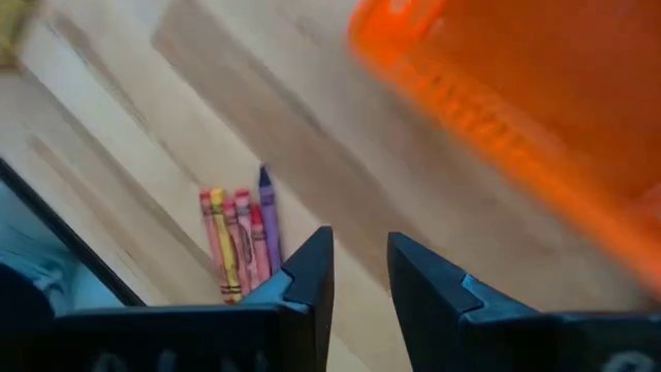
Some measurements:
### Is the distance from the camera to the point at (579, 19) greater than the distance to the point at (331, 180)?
No

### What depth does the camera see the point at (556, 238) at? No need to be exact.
6 inches

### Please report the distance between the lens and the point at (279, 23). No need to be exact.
7 inches

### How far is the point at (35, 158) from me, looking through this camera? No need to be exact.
10 inches

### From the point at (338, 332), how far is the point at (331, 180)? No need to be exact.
4 inches

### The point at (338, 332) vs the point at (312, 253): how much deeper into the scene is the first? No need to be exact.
6 inches

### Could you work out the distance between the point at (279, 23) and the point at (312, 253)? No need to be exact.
5 inches

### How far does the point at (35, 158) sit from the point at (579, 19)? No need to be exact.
14 inches

